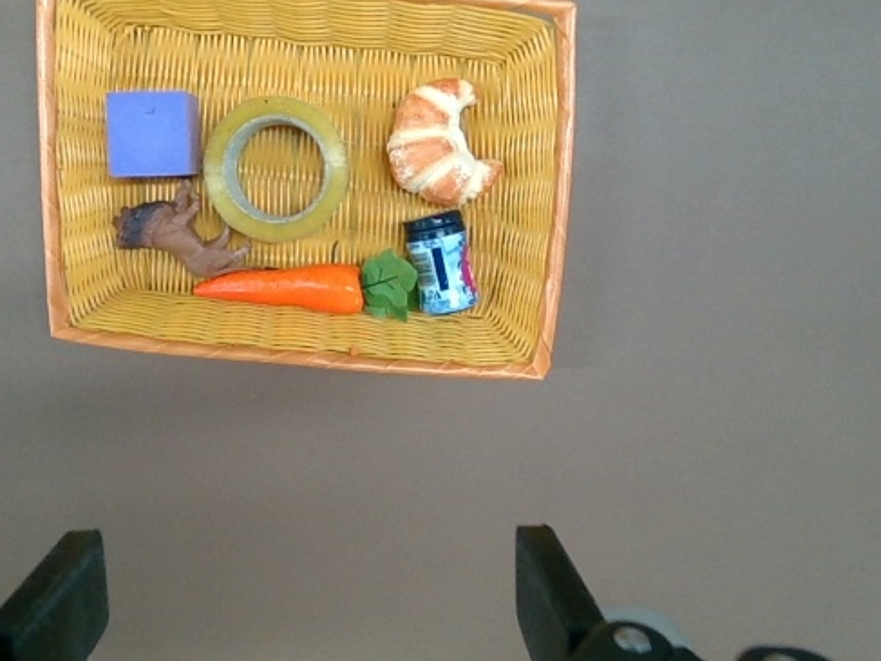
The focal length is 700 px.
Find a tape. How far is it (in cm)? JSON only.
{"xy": [259, 113], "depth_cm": 53.2}
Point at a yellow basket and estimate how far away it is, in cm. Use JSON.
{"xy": [228, 37], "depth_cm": 56.3}
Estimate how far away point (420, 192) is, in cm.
55.0
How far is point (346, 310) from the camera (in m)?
0.575
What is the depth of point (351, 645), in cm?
65.2
